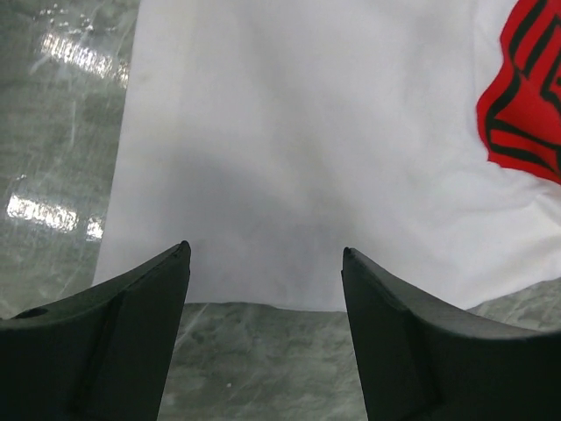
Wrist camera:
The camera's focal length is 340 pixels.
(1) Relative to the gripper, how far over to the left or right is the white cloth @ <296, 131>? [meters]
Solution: 0.015 m to the right to line up with the white cloth.
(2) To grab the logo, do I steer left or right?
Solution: I'd say right.
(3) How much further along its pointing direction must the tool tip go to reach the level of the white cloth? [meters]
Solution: Around 0.075 m forward.
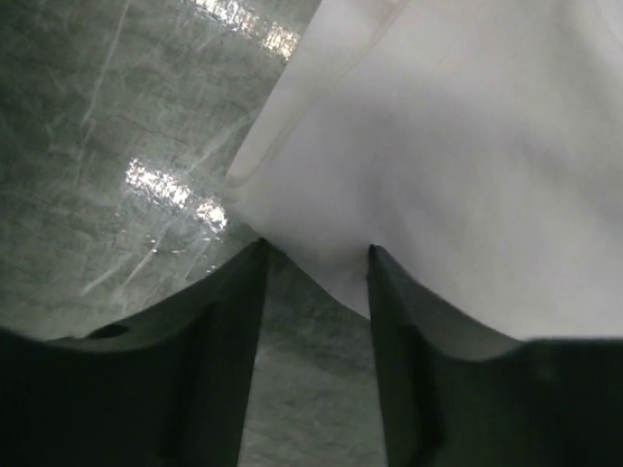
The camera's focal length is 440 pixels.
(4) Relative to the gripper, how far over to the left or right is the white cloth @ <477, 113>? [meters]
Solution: 0.054 m to the right to line up with the white cloth.
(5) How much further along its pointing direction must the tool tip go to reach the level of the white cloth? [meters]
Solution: Around 0.035 m forward.
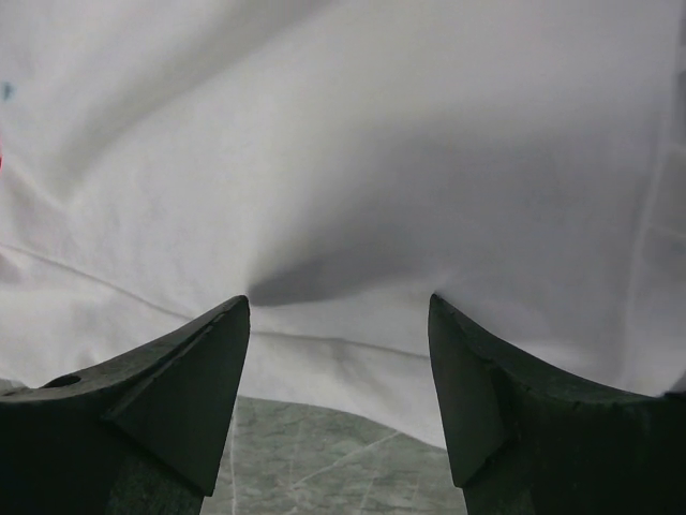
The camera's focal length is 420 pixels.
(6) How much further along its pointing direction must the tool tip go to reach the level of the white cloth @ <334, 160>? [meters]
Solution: Around 0.030 m forward.
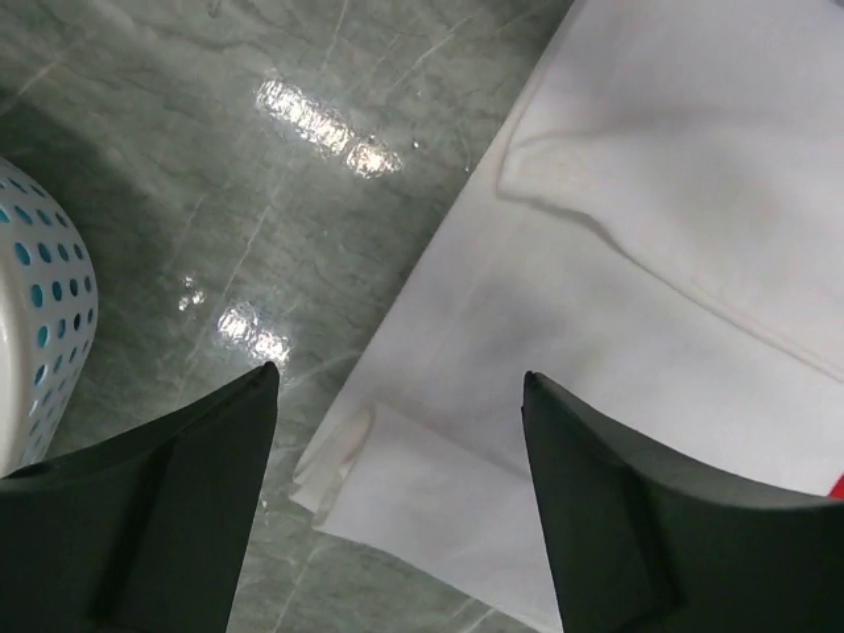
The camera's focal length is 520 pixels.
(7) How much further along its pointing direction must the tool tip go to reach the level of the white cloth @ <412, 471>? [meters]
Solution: Around 0.009 m forward.
